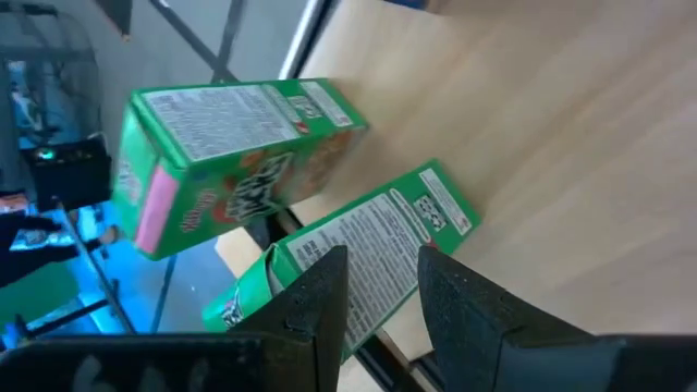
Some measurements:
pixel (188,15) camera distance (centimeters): 158.8
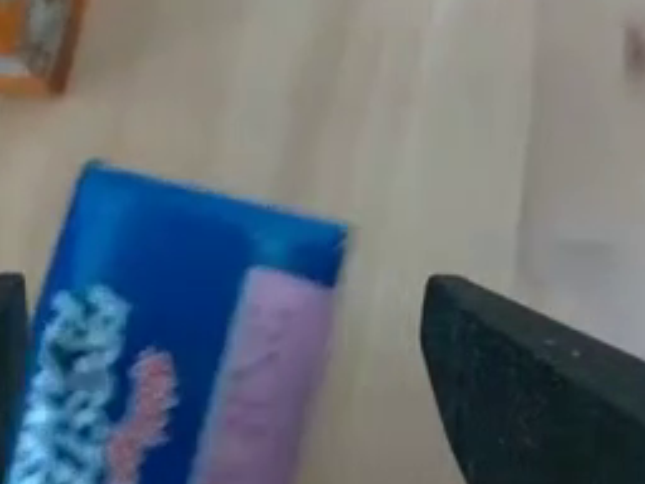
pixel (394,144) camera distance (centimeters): 24.5
